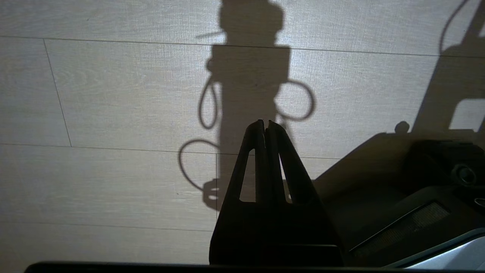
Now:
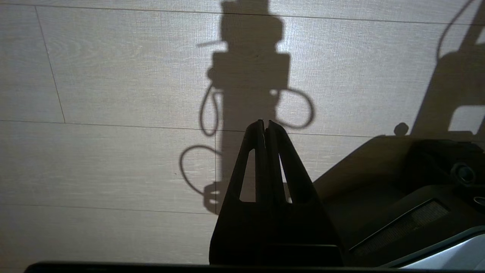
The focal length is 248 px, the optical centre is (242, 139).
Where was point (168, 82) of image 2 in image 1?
[171, 109]
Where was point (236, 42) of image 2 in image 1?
[236, 72]
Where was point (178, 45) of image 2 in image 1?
[180, 75]
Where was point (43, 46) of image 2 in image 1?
[51, 75]
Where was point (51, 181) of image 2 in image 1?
[57, 200]
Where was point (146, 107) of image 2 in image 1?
[149, 132]
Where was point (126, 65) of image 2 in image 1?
[130, 93]
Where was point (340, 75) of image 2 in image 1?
[337, 102]
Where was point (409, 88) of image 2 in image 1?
[403, 114]
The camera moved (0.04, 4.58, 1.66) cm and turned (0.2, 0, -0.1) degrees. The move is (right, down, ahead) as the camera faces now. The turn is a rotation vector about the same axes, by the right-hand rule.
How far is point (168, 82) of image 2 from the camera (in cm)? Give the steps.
In image 1: (171, 109)
Lens distortion: small
Corrected for the turn = (171, 109) rotated by (-0.2, 0, 0.1) degrees = (171, 110)
Shift in y = 110 - 82 = 28 px
Pixels from centre = 110 - 139 = -29 px
Depth = (focal length * move down - pixels from centre * move ahead) / shift = (248 * 4.58 - (-29) * 1.66) / 28 = (1135.84 - (-48.14)) / 28 = 1183.98 / 28 = 42.3 cm
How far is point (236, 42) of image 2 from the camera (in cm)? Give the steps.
In image 1: (236, 72)
Lens distortion: small
Corrected for the turn = (236, 72) rotated by (-0.2, 0, 0.1) degrees = (236, 73)
Shift in y = 73 - 42 = 31 px
Pixels from centre = 73 - 139 = -66 px
Depth = (focal length * move down - pixels from centre * move ahead) / shift = (248 * 4.58 - (-66) * 1.66) / 31 = (1135.84 - (-109.56)) / 31 = 1245.4 / 31 = 40.2 cm
